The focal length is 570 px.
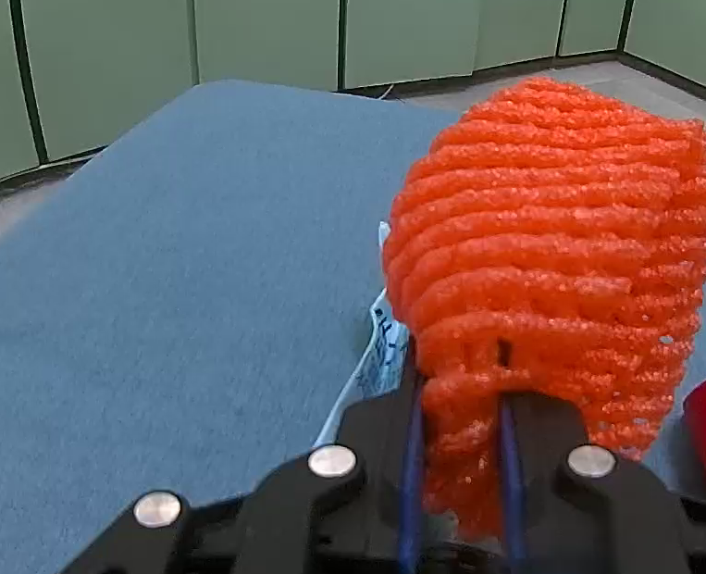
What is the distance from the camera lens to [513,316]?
0.324ft

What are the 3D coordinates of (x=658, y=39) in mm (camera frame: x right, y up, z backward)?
(1226, 1006, -1919)

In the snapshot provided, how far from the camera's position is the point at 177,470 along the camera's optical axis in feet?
0.619

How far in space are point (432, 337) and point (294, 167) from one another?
0.263 metres

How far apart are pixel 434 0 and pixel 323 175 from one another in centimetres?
144.9

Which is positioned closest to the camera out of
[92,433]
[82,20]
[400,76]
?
[92,433]

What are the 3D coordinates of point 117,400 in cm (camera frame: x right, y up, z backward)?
(-9.5, -4.6, -21.1)

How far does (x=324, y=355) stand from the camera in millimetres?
231

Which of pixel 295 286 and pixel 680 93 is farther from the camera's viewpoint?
pixel 680 93

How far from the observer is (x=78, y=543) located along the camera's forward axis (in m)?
0.163

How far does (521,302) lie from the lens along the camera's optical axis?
100 mm

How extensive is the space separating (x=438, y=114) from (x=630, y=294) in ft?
1.096

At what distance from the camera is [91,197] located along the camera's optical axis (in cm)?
32.6

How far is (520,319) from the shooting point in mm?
98

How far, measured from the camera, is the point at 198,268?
27.4 centimetres

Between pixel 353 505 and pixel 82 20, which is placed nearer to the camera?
pixel 353 505

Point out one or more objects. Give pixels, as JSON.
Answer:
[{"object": "orange foam net", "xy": [551, 250]}]

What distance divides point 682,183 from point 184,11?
1387mm
